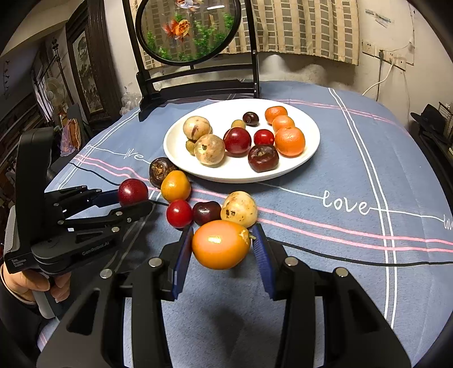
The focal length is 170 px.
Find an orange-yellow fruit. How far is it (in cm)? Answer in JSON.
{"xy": [220, 243], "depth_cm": 10.0}
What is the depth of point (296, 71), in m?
0.795
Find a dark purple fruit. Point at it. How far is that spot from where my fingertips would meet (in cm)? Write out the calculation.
Where the fingertips would meet: pixel (225, 232), depth ≈ 12.9 cm
Dark purple fruit: pixel (263, 156), depth ≈ 21.5 cm
Forward = object depth − fingertip depth = 21.5 − 12.9 = 8.6 cm
Right of the fingertips ≈ 4.8 cm
Down from the fingertips ≈ -7.3 cm
Straight-line distance = √(forward² + right² + down²) = √(8.6² + 4.8² + (-7.3)²) = 12.3 cm
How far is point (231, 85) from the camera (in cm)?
40.6
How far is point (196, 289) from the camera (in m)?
0.141
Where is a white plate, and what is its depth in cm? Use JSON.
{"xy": [220, 114], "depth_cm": 34.9}
